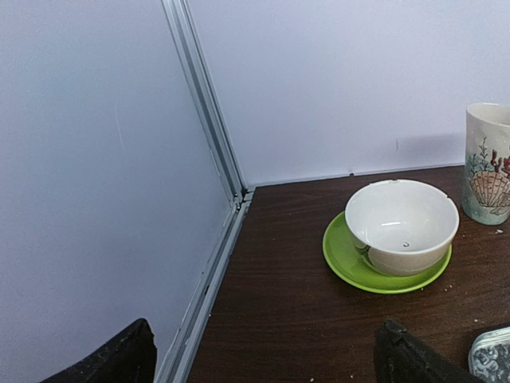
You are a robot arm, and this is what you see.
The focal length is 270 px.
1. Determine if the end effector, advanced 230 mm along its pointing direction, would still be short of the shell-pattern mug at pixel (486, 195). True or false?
false
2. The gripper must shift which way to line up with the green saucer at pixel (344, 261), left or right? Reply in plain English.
With respect to the fingers, the green saucer at pixel (344, 261) is located on the right.
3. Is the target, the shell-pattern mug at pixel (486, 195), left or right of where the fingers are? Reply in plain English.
Relative to the gripper, the shell-pattern mug at pixel (486, 195) is on the right.
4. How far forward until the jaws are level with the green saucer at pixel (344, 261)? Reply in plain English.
The remaining forward travel before the fingers are even with the green saucer at pixel (344, 261) is 163 mm.
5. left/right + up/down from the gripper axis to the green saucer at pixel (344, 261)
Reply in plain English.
To line the gripper up with the green saucer at pixel (344, 261) in its own frame, it should move 88 mm to the right and 89 mm down.
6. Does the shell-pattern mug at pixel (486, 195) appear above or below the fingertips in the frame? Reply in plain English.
The shell-pattern mug at pixel (486, 195) appears above the fingertips in the frame.
